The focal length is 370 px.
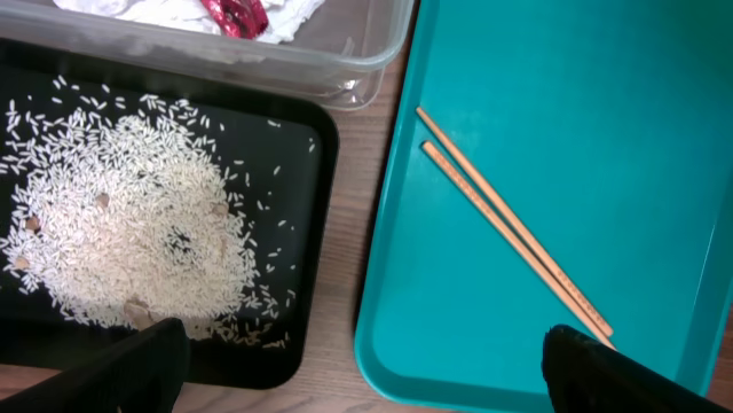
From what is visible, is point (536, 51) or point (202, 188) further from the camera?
point (536, 51)

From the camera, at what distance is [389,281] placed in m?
0.285

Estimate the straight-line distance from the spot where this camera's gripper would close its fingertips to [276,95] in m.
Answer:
0.178

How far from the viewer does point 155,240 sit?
259mm

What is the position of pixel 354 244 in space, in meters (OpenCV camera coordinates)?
(-0.010, 0.028, 0.282)

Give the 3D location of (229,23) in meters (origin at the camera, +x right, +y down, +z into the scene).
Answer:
(-0.083, -0.111, 0.223)

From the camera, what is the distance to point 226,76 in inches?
9.78

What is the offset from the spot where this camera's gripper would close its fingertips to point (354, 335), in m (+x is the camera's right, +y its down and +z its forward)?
(-0.009, 0.061, 0.181)

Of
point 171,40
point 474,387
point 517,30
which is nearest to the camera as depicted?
point 171,40

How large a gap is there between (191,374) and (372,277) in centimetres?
14.1

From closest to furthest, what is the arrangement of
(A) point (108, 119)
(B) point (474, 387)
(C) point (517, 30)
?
(A) point (108, 119), (C) point (517, 30), (B) point (474, 387)

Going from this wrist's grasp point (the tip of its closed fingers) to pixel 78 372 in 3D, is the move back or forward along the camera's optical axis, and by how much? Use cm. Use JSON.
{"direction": "back", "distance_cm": 3.1}

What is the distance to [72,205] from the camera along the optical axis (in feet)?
0.822

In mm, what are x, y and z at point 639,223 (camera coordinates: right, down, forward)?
(226, 13, 306)

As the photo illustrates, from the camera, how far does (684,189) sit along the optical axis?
1.009 feet

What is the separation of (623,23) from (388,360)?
32.2cm

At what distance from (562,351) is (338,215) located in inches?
8.06

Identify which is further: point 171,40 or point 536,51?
point 536,51

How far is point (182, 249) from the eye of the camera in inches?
10.31

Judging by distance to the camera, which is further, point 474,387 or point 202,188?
point 474,387

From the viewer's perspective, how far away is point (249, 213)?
266 millimetres

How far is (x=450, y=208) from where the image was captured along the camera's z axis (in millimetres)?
286

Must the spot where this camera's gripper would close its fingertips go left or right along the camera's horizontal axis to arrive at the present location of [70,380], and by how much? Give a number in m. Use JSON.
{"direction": "left", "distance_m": 0.049}

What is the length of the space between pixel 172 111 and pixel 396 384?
0.259 metres

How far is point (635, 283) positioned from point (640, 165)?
99mm

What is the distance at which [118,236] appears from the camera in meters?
0.256
